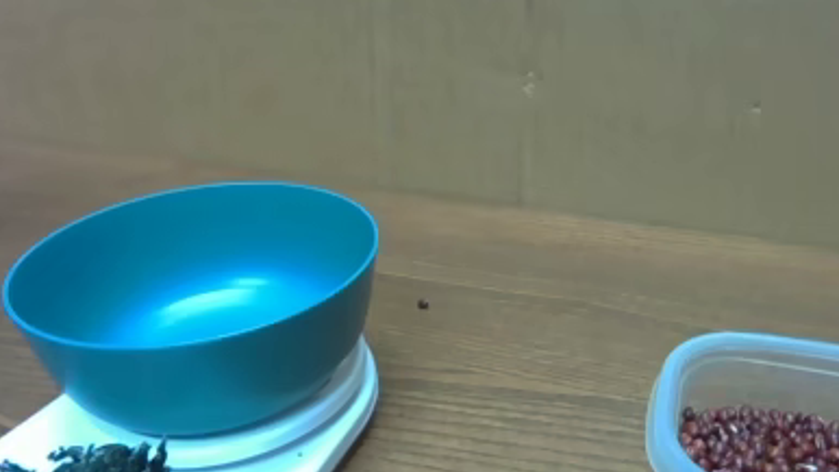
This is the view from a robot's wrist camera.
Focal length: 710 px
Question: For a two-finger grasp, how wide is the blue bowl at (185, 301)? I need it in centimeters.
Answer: 14.9 centimeters

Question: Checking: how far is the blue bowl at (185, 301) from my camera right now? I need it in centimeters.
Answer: 39.8 centimeters

